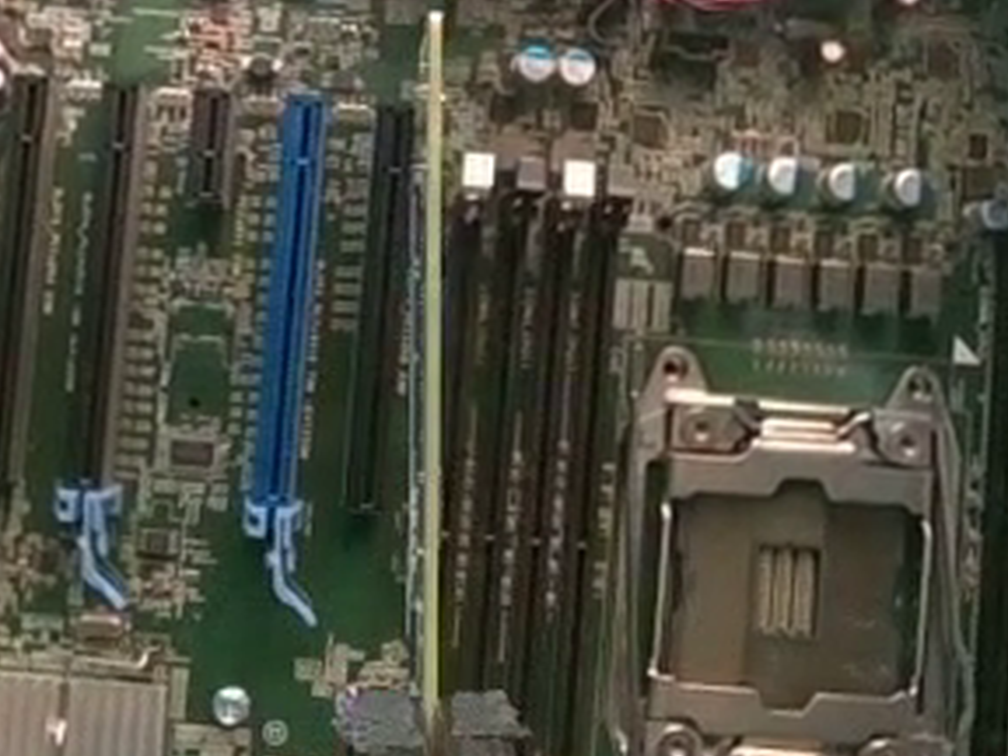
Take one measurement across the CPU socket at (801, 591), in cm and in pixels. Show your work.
True size ≈ 7.8 cm
Edges: (613, 578), (955, 603)
Size in pixels = √((955 - 613)² + (603 - 578)²) = 343 px
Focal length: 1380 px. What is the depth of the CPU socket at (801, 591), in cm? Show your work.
Depth = focal length · true size / size in pixels = 1380 · 7.8 / 343 = 31.4 cm
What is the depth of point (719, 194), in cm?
31.6
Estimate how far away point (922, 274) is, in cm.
31.1
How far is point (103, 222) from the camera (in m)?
0.307
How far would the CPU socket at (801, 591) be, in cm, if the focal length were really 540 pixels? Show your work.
Depth = focal length · true size / size in pixels = 540 · 7.8 / 343 = 12.3 cm
